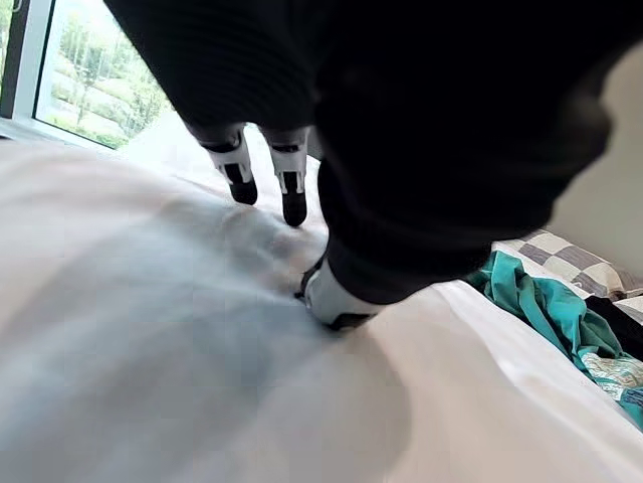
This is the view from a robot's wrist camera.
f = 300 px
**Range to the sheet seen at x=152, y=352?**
It's roughly 9.9 cm from the lens.

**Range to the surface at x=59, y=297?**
It's roughly 10.7 cm from the lens.

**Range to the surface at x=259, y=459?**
It's roughly 8.6 cm from the lens.

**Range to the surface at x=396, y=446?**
It's roughly 10.6 cm from the lens.

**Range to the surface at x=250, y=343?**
It's roughly 11.4 cm from the lens.

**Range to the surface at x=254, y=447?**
It's roughly 8.8 cm from the lens.

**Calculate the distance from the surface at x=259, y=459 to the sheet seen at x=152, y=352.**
About 4.8 cm.

